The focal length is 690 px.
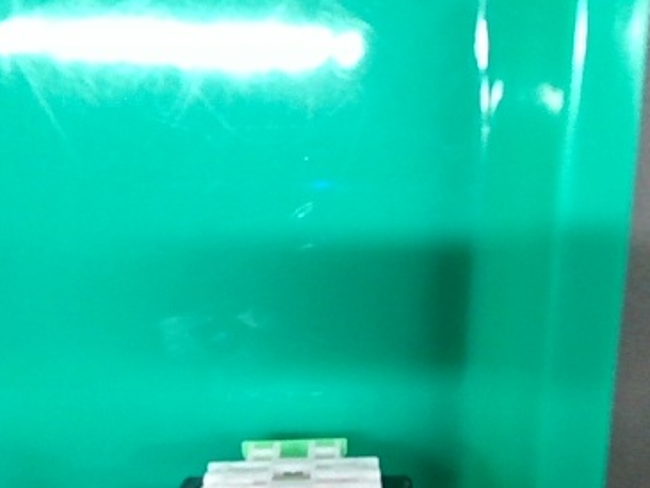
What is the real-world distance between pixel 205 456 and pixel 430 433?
0.056 metres

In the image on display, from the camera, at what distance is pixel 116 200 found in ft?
0.531

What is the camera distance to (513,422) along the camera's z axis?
14.4 cm

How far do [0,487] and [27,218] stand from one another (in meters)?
0.069

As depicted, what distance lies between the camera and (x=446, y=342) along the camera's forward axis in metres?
0.163

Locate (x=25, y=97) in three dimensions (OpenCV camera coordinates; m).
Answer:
(-0.068, -0.033, 0.160)

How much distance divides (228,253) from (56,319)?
0.045 meters

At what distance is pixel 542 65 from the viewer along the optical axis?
135 mm

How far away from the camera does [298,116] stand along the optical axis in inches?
6.22

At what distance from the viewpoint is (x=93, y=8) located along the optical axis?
0.515 feet

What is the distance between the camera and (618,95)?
126mm

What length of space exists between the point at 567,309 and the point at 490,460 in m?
0.044

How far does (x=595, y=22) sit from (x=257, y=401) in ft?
0.361

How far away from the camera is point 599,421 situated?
133 millimetres

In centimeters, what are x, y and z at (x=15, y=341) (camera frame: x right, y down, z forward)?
(-7.5, 2.4, 16.7)

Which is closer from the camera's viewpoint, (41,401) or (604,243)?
(604,243)

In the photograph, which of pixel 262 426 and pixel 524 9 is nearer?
pixel 524 9

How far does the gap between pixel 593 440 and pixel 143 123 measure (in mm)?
119

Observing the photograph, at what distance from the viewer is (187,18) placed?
0.156 metres

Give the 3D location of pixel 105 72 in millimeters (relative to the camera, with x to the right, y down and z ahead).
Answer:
(-49, -38, 159)
